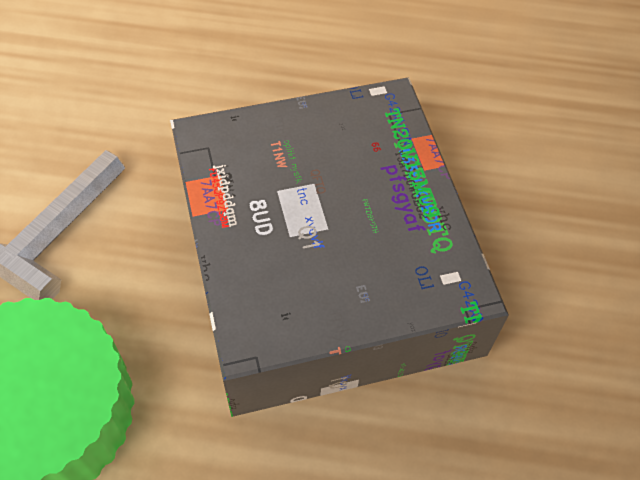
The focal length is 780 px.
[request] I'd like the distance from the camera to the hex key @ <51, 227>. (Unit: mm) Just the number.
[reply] 236
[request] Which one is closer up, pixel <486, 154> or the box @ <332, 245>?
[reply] box @ <332, 245>
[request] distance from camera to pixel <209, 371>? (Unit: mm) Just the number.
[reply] 221
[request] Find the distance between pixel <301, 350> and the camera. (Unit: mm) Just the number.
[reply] 194
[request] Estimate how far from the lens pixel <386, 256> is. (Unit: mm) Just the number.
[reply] 208
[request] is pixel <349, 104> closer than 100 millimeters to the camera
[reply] No
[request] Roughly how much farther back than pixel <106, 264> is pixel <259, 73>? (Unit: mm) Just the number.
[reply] 42
